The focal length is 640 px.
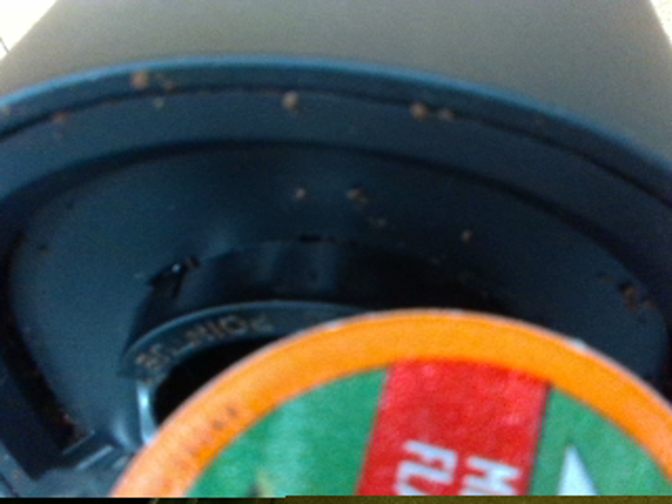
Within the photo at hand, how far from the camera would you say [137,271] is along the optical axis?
0.084m

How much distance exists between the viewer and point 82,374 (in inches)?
4.11

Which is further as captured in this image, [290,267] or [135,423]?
[135,423]

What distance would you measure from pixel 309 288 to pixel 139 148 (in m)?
0.025

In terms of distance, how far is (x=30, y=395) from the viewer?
10.5 centimetres

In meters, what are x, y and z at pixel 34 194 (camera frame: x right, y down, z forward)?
(-0.033, -0.006, 0.068)

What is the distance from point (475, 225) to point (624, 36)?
24mm

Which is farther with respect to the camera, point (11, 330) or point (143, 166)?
point (11, 330)

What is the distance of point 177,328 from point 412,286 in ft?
0.094

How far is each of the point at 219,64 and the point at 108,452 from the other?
94mm

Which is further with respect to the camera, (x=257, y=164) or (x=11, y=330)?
(x=11, y=330)

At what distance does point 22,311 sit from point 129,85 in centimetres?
5.5

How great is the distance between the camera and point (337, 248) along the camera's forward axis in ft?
0.249

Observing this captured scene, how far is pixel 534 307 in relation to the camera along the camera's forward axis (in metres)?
0.080

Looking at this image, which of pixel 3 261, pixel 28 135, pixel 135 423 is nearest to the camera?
pixel 28 135

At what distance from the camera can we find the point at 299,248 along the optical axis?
0.250ft

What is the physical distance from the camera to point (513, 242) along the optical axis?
7.2 centimetres

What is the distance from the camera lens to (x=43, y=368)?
4.09 inches

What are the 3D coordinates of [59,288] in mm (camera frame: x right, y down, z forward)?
(-39, 5, 88)

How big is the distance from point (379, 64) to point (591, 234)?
30mm

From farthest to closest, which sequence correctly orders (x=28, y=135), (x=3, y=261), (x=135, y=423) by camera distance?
(x=135, y=423) → (x=3, y=261) → (x=28, y=135)

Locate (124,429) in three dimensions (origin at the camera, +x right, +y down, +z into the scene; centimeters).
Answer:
(-4.0, 3.2, 11.7)

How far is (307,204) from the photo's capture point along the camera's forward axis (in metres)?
0.072
